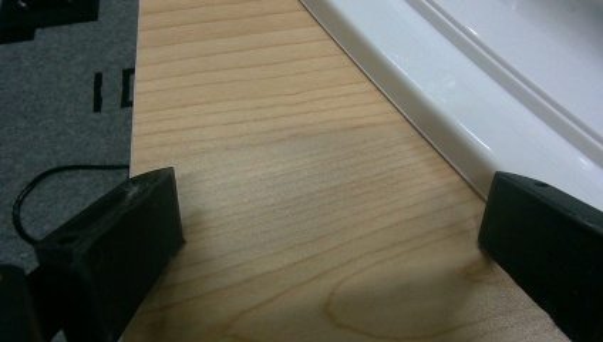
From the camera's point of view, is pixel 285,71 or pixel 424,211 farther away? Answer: Pixel 285,71
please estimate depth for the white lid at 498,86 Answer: 11.9cm
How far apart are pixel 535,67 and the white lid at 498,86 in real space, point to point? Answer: 2.5cm
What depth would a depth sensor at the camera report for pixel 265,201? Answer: 10.4cm
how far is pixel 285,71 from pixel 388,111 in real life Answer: 4.5cm
